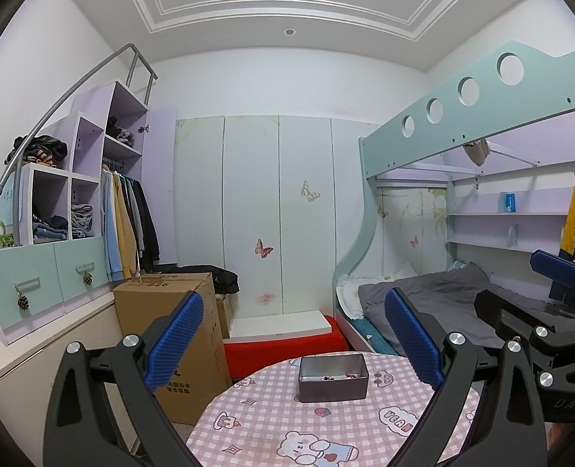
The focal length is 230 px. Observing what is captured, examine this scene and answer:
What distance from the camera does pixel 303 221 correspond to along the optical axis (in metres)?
1.608

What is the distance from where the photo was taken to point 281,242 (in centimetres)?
160.0

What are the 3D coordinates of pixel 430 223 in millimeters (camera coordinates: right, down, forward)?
(1207, -76, 1723)

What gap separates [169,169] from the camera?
142.1 centimetres

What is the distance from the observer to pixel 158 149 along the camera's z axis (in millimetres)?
1382

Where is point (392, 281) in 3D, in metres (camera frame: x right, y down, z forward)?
(0.706, 0.329, 1.452)

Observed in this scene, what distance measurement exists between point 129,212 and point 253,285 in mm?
942

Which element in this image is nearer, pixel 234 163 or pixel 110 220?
pixel 110 220

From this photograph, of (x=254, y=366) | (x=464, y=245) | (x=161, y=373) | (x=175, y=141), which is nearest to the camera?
(x=161, y=373)

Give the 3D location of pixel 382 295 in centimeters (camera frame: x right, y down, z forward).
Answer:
(59.1, 39.3, 135.5)

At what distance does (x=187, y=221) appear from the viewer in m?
1.511

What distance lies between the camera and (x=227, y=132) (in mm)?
1511

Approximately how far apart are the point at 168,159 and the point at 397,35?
2059mm

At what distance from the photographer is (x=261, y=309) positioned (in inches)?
63.33

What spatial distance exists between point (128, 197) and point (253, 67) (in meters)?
1.338

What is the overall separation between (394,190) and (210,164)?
1376 mm

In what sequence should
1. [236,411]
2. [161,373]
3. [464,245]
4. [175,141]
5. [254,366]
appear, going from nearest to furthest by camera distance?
1. [161,373]
2. [236,411]
3. [254,366]
4. [175,141]
5. [464,245]

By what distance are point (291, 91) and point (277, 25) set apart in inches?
22.98

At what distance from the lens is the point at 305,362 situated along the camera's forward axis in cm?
48.1

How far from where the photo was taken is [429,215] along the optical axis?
1.717m

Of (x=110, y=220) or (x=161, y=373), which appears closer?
(x=161, y=373)

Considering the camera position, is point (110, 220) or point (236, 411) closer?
point (236, 411)

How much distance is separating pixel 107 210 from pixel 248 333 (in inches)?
41.75
